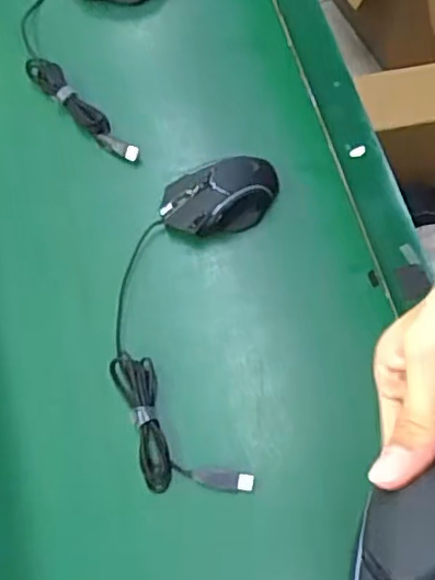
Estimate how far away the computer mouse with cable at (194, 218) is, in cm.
62.2
